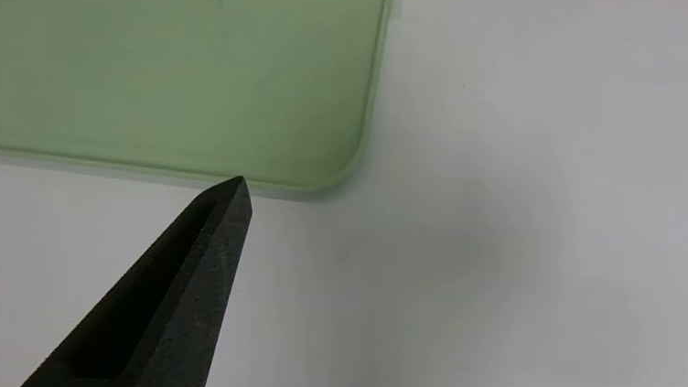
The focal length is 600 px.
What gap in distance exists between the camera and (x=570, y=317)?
28.8 centimetres

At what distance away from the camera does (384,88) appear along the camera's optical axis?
34.2 cm

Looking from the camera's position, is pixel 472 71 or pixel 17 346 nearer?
pixel 472 71

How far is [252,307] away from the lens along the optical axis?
0.333 meters

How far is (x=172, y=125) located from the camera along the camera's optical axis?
367mm

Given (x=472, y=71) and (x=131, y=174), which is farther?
(x=131, y=174)

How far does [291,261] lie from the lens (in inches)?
13.11

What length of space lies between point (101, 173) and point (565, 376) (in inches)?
11.34

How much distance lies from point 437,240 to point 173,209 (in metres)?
0.154

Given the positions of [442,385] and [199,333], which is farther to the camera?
[442,385]

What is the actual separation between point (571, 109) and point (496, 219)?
73mm

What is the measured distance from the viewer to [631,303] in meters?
0.282

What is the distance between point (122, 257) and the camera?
0.359 meters

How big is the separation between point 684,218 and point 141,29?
333 mm

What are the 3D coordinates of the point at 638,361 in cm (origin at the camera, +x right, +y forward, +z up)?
(14.6, 27.5, -8.4)

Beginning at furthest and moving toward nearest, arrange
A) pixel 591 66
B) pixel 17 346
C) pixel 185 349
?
1. pixel 17 346
2. pixel 591 66
3. pixel 185 349

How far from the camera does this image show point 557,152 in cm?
30.9

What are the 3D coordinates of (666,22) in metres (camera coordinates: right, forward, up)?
(0.177, 0.310, 0.095)

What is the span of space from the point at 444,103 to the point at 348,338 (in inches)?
5.47

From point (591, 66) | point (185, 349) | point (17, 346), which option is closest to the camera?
point (185, 349)

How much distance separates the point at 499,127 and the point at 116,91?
0.230 m

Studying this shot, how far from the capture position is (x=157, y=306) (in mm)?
91

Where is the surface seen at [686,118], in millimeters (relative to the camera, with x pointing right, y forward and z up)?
(182, 295, 40)
